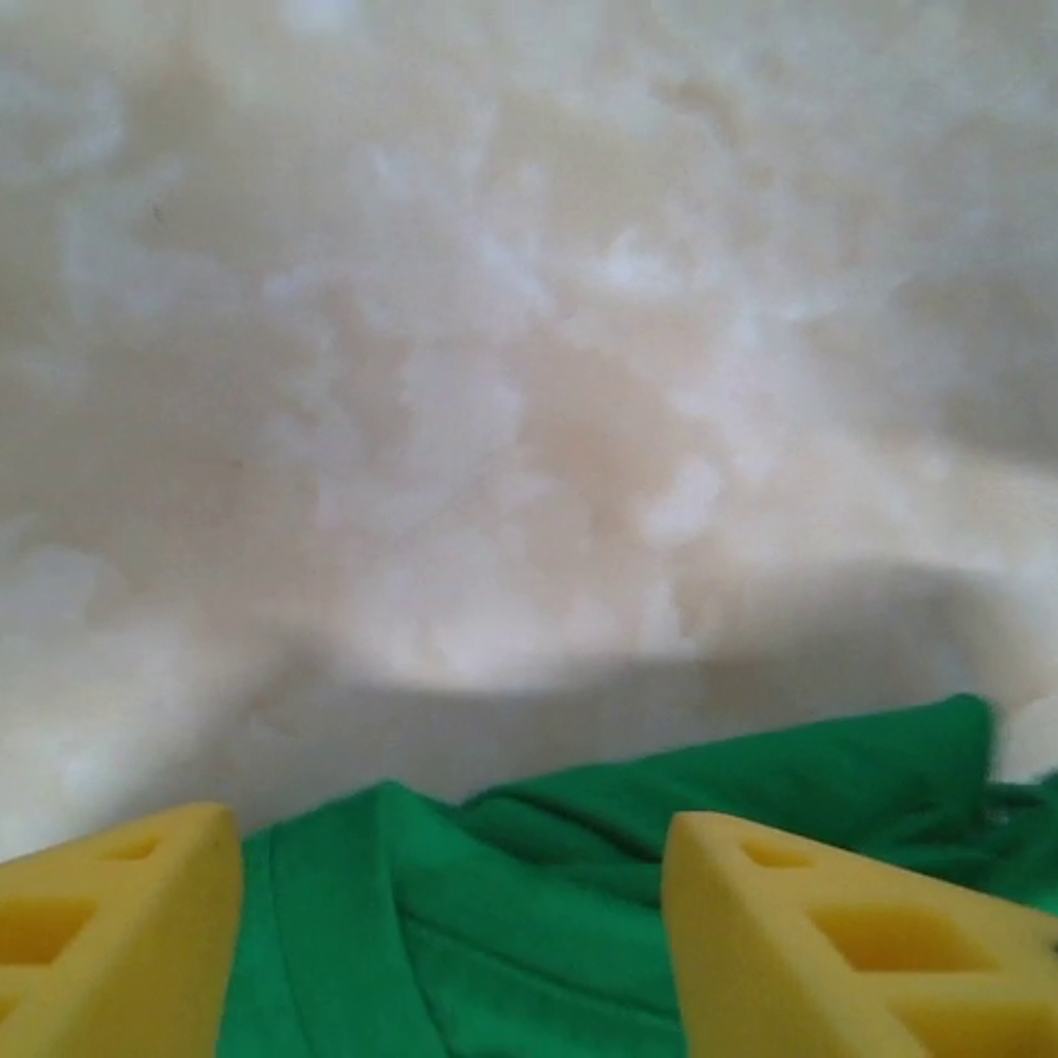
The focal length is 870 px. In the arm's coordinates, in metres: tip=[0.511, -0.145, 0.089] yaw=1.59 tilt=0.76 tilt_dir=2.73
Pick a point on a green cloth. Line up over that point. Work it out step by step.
Green cloth: at (413, 926)
Going straight down, the gripper lands at: (353, 817)
Offset right in the picture ≈ 0.010 m
Offset up in the picture ≈ -0.016 m
Picture right, in the arm's axes = (cos(yaw), sin(yaw)) = (cos(1.59), sin(1.59)) = (-0.019, 1.000)
Picture up, in the arm's axes = (-sin(yaw), cos(yaw)) = (-1.000, -0.019)
Move = offset right × picture right + offset up × picture up = 0.010 × (-0.019, 1.000) + (-0.016) × (-1.000, -0.019) = (0.016, 0.010) m
Goal = tip + move = (0.511, -0.145) + (0.016, 0.010) = (0.527, -0.135) m
Distance to move = √(0.016² + 0.010²) = 0.019 m
Lined up before moving (within 0.02 m)? 0.019 < 0.02, so yes
